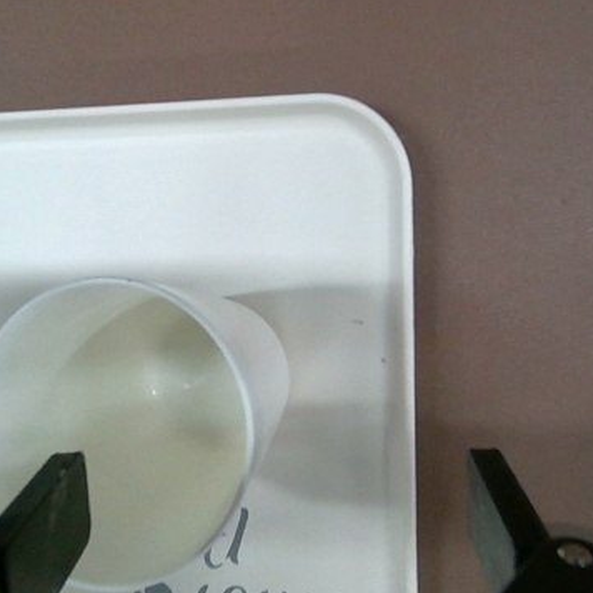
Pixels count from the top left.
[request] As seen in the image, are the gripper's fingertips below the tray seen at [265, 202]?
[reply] Yes.
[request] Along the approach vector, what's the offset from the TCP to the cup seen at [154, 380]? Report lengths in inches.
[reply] Looks like 2.9 in.
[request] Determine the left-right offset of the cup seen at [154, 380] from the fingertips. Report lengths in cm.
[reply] My estimate is 4.9 cm to the left.
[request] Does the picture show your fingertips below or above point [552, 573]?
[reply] In the picture, the fingertips are above point [552, 573].
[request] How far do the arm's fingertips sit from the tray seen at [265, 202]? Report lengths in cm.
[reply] It's 10.1 cm.
